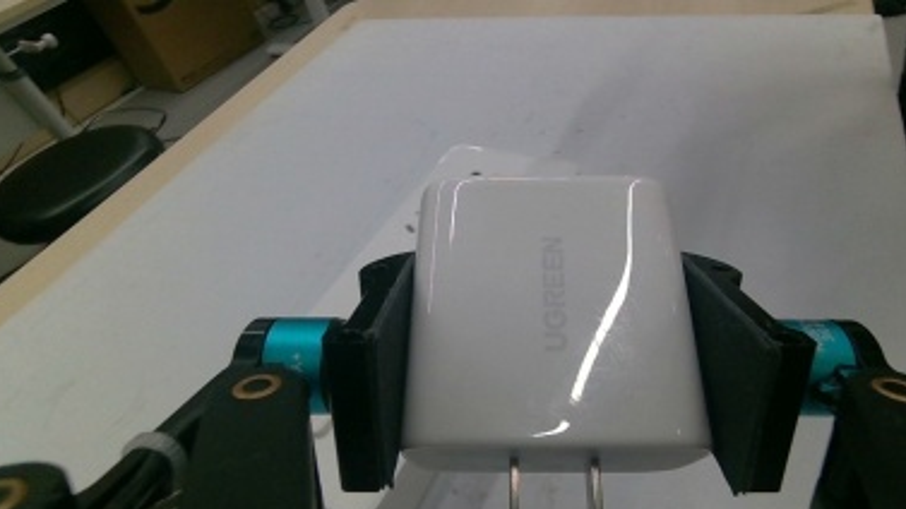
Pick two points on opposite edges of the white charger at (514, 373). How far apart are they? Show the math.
Real size ≈ 5.1 cm
Endpoints: (409, 373), (698, 373)
Apparent size = 698 - 409 = 289 px
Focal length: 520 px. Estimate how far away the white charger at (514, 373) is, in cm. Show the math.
Distance from the camera = focal length × real size / apparent size = 520 × 5.1 / 289 = 9.2 cm
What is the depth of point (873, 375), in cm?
7.2
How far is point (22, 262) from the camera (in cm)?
154.6
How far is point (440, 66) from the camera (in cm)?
47.8
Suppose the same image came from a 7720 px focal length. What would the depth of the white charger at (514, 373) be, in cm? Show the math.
Distance from the camera = focal length × real size / apparent size = 7720 × 5.1 / 289 = 136.2 cm
